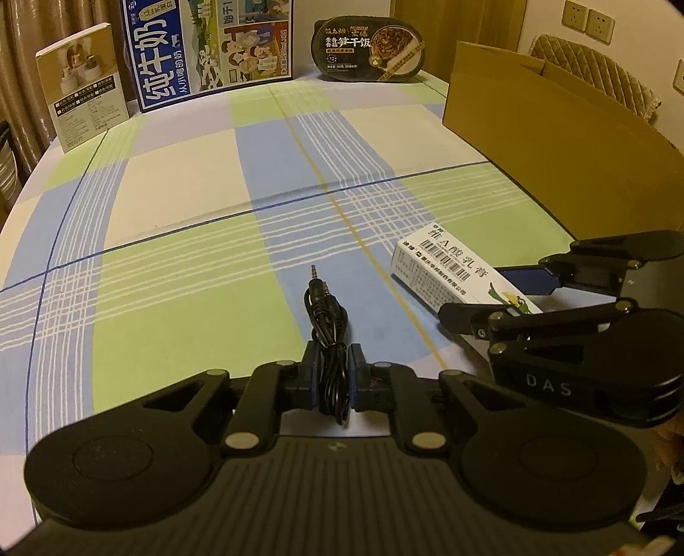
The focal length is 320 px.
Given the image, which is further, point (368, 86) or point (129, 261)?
point (368, 86)

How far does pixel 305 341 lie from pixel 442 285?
0.087m

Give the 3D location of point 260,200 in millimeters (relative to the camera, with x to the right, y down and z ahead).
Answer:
(-67, -66, 265)

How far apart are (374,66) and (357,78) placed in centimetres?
3.9

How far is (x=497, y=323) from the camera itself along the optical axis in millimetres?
138

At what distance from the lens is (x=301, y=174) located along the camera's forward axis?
0.292m

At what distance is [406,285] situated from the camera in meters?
0.217

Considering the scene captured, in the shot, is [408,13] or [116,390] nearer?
[116,390]

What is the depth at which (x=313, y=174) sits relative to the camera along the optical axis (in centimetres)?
29.4

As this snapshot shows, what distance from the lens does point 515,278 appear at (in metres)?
0.179

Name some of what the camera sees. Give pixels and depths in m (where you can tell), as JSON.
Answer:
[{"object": "coiled black audio cable", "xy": [327, 325]}, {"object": "small beige box", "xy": [86, 86]}, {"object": "dark instant-rice tub", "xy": [371, 47], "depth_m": 0.430}, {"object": "blue milk carton", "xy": [210, 47], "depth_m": 0.360}, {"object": "large open cardboard box", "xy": [555, 141], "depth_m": 0.239}]

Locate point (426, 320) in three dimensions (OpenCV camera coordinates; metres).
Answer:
(0.058, 0.028, 0.200)

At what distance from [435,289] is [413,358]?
0.043 meters

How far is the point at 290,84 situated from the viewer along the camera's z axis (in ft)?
1.502

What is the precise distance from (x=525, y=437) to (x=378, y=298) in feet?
0.516

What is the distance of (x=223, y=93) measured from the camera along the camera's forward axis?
0.430 metres

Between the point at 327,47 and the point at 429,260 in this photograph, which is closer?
the point at 429,260

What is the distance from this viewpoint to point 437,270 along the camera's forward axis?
18.0 cm
